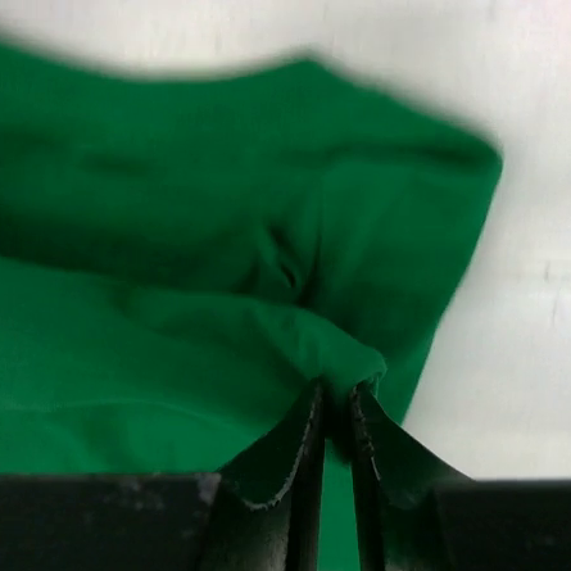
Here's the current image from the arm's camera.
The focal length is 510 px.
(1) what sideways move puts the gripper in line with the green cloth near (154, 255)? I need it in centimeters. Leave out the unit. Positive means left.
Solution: 6.8
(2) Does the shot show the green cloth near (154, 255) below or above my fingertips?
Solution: above
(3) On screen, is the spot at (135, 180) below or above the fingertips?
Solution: above
